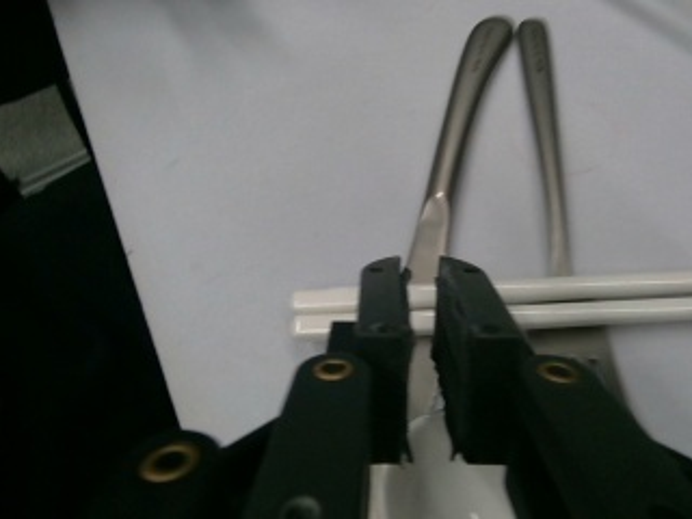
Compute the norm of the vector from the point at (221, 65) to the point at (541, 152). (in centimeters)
They're about 16.5 cm apart.

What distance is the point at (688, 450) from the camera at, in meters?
0.116 m or so.

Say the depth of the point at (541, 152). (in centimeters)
Maybe 17.0 cm.

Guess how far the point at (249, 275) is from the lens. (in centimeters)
Its depth is about 17.4 cm.

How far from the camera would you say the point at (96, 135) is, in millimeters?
Maybe 235 mm.

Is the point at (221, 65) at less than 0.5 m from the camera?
Yes

